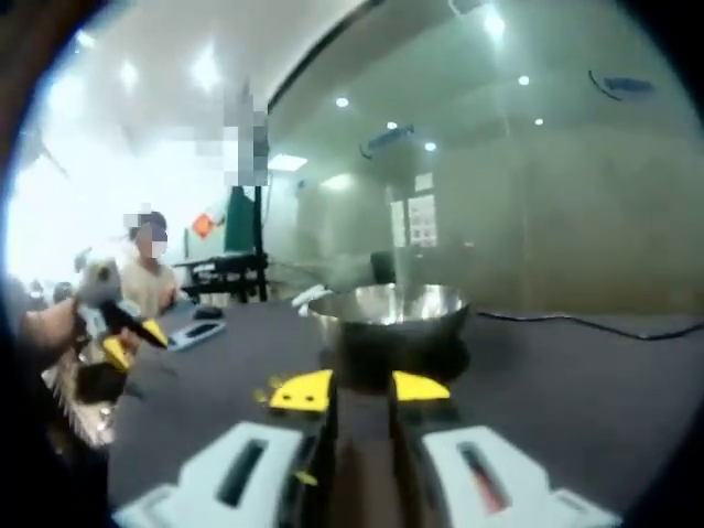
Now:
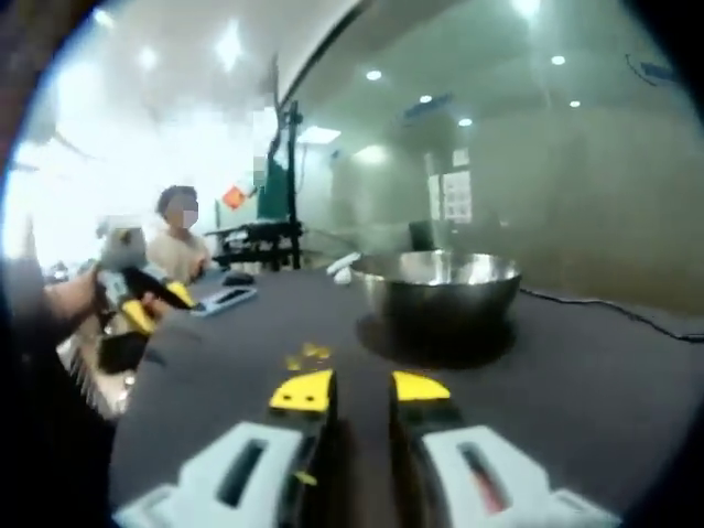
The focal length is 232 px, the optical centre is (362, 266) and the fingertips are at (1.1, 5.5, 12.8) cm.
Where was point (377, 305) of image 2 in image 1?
[332, 343]
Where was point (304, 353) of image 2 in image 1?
[271, 386]
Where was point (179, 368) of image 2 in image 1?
[157, 401]
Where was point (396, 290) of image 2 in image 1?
[348, 330]
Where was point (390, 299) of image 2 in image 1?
[344, 338]
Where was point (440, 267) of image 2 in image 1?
[393, 301]
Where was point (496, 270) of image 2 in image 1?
[446, 301]
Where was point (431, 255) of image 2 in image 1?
[385, 289]
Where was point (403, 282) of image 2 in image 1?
[356, 322]
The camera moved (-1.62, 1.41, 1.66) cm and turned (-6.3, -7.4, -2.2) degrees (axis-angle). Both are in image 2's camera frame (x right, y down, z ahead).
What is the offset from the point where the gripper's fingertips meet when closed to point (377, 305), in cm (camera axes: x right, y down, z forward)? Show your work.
Same point in image 1: (332, 343)
Lens distortion: small
Without the rotation = (332, 343) rotated by (6.3, 7.4, 2.2) degrees = (360, 314)
Shift in x = 360 - 377 = -17 px
Pixels from centre = 360 - 362 = -2 px
Depth = (focal length * move right - pixels from centre * move ahead) / shift = (232 * (-1.62) - (-2) * 1.66) / (-17) = (-375.84 - (-3.32)) / (-17) = -372.52 / (-17) = 21.9 cm
Right of the camera = (x - centre x) * depth / focal length = (377 - 362) * 21.9 / 232 = 1.4 cm
Down from the camera = (y - centre y) * depth / focal length = (305 - 266) * 21.9 / 232 = 3.7 cm
Offset = (right, down, depth) - fingertips = (1.4, 3.7, 21.9) - (1.1, 5.5, 12.8) = (0.3, -1.8, 9.1) cm
Would the fingertips close on that exact spot? no
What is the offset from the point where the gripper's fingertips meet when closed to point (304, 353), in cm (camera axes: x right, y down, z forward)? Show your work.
Same point in image 1: (271, 386)
Lens distortion: too large to triangulate
Estimated depth: about 23.6 cm
Right of the camera: about -6.4 cm
Down from the camera: about 9.6 cm
Offset = (right, down, depth) - fingertips = (-6.4, 9.6, 23.6) - (1.1, 5.5, 12.8) = (-7.5, 4.1, 10.8) cm
Would the fingertips close on that exact spot? no
